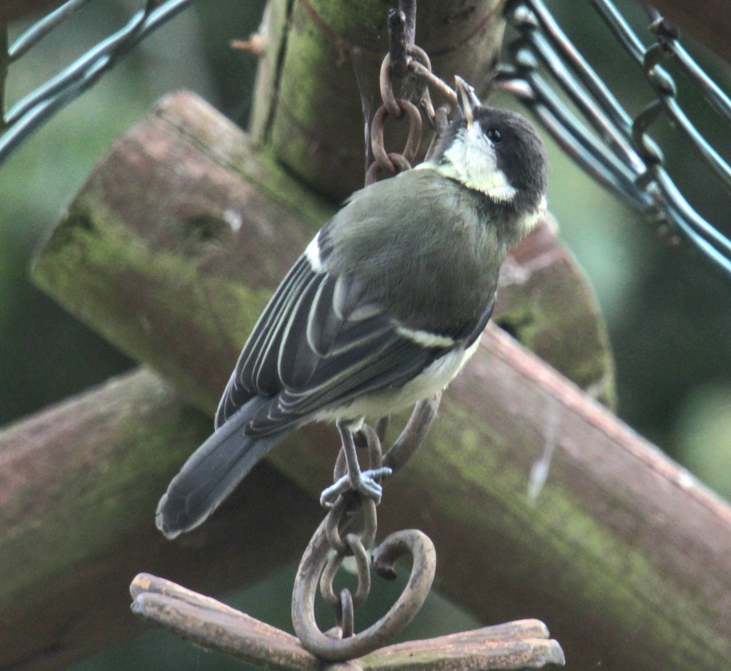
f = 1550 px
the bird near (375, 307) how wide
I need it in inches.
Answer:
1.7 inches wide.
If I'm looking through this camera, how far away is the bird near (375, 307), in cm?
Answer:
The depth is 35.2 centimeters.
